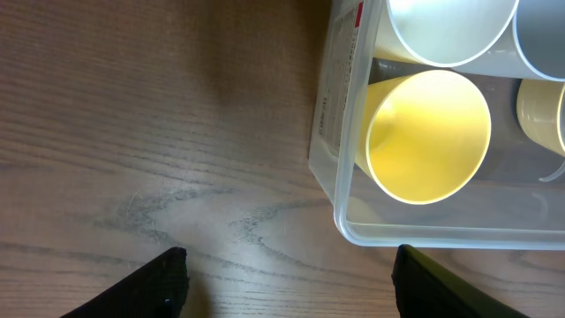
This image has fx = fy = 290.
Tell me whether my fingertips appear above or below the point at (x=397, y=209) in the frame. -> below
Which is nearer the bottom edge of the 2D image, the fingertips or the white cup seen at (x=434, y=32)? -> the fingertips
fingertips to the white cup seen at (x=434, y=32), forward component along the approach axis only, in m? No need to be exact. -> 0.10 m
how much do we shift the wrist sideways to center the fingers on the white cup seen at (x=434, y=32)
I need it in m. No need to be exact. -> 0.08 m to the right
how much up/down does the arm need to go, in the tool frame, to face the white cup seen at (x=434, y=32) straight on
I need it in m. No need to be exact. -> 0.07 m up
